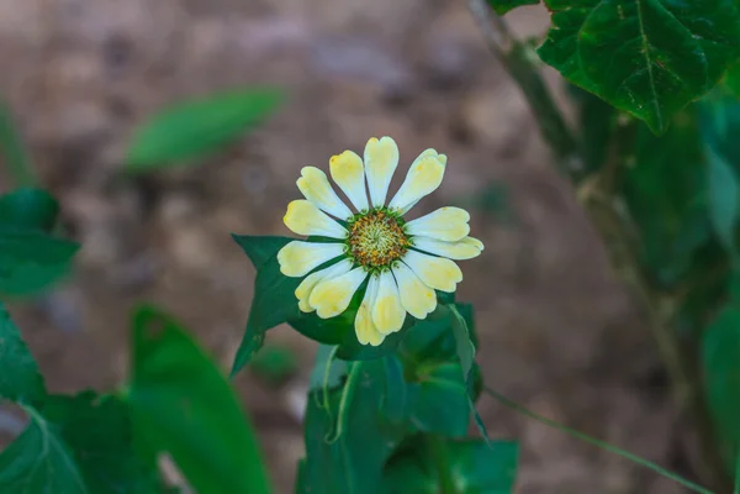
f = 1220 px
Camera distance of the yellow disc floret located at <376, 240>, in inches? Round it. ~12 inches
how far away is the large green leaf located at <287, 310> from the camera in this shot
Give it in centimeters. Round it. ~31 centimeters
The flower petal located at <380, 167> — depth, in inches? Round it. ~12 inches
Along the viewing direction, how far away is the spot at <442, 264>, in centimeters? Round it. ~30 centimeters
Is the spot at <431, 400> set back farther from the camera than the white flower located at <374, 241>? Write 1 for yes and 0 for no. 1
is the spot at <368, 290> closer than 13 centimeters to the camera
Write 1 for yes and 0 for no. 0
